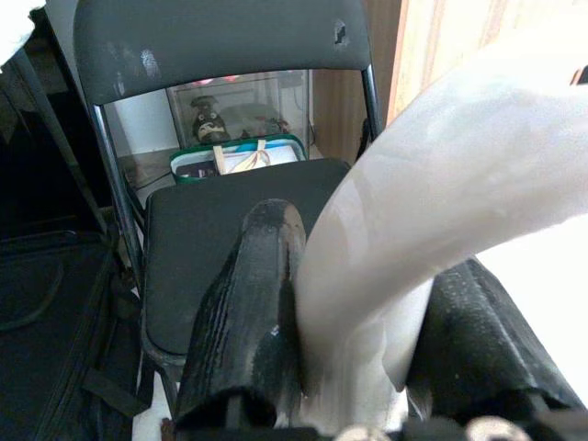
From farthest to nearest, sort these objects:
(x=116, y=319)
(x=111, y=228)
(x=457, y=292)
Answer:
(x=111, y=228)
(x=116, y=319)
(x=457, y=292)

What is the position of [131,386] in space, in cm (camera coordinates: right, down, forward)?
(-34.2, 35.0, 75.7)

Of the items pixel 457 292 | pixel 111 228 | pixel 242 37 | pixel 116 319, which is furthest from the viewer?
pixel 111 228

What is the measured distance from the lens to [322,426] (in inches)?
2.77

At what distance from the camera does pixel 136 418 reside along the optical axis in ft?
2.437

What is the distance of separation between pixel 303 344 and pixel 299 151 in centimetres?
101.1

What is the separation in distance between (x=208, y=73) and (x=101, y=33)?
148 millimetres

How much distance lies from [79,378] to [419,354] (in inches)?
27.90

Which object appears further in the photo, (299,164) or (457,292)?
(299,164)

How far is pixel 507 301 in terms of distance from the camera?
0.198ft

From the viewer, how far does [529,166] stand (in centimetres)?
5.6

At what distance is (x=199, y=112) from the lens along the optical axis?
4.113ft

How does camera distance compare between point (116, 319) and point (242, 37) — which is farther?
point (116, 319)

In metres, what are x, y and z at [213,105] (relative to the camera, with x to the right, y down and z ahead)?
(-0.285, -0.385, 1.259)

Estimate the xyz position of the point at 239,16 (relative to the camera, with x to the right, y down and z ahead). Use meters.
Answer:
(-0.085, -0.298, 0.544)

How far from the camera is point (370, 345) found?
60 mm

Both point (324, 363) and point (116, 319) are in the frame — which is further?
point (116, 319)

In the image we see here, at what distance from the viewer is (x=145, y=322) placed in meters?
0.447

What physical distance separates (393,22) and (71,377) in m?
0.935

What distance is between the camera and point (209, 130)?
1.242 meters

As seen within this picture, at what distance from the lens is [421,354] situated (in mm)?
63

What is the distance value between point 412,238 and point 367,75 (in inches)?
24.28

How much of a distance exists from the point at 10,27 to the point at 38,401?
0.559 meters
